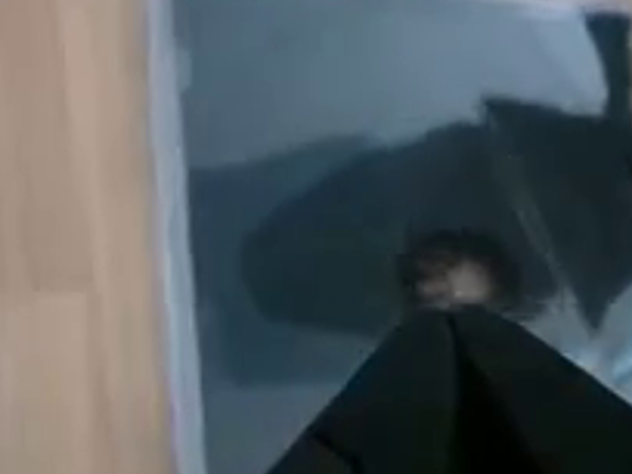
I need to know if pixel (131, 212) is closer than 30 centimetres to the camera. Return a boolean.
True
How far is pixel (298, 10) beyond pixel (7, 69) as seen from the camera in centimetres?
Roughly 3.4 centimetres
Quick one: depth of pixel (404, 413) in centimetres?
Roughly 7.8 centimetres
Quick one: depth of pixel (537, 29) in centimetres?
Roughly 25.2 centimetres
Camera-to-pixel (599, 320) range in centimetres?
Roughly 23.6 centimetres
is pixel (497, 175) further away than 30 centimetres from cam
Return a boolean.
False
